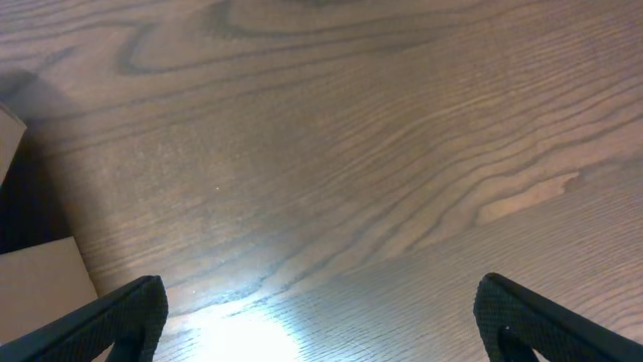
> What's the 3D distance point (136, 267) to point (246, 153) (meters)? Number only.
0.150
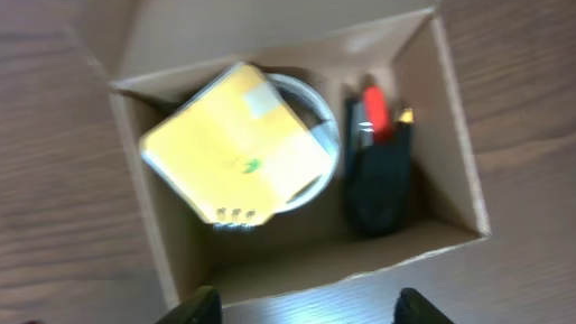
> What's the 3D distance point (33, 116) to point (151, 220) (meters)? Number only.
0.195
